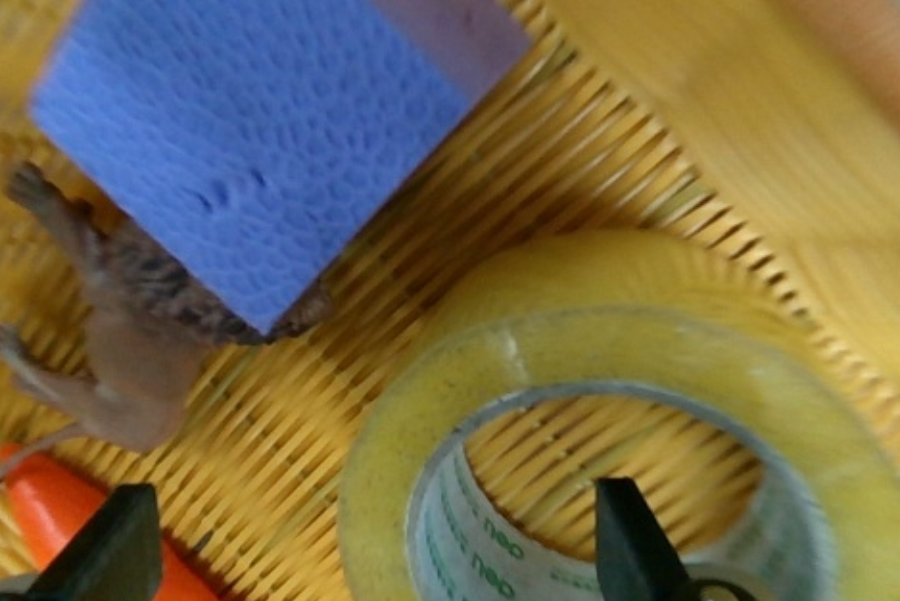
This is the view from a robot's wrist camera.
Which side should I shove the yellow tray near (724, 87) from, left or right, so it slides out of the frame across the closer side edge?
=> left
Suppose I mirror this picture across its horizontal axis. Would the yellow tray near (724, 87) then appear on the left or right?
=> right
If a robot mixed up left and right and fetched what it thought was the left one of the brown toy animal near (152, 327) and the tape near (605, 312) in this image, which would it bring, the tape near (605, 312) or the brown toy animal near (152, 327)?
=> the tape
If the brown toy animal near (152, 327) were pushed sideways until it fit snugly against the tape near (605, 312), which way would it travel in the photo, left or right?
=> right
